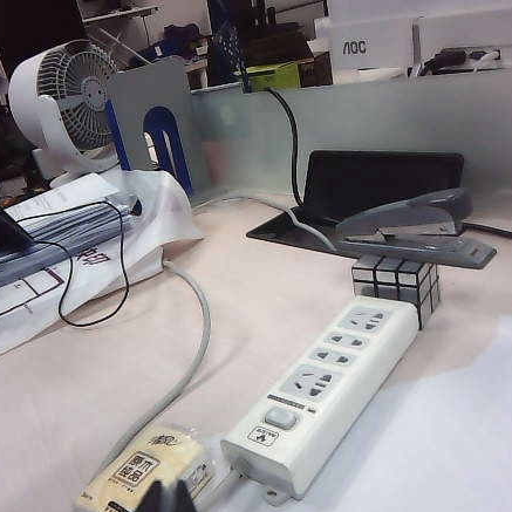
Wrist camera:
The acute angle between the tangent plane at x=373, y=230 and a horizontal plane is 87 degrees.
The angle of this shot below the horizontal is 24 degrees.
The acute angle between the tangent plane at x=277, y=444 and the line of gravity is 89 degrees.
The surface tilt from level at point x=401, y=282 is 79 degrees.
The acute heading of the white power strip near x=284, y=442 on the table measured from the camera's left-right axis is 53 degrees.
